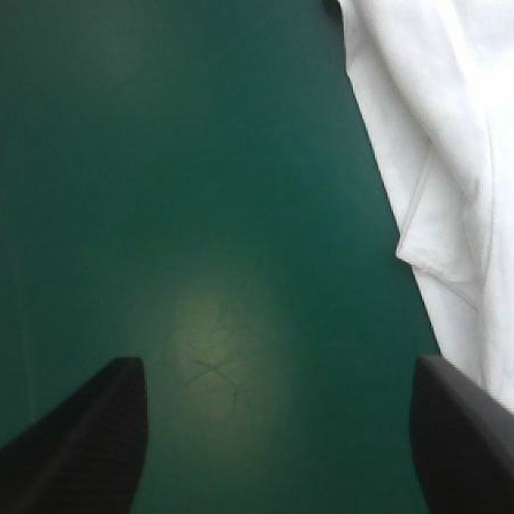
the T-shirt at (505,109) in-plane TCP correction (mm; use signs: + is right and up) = [100, 40]
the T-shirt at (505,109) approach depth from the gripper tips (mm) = 153
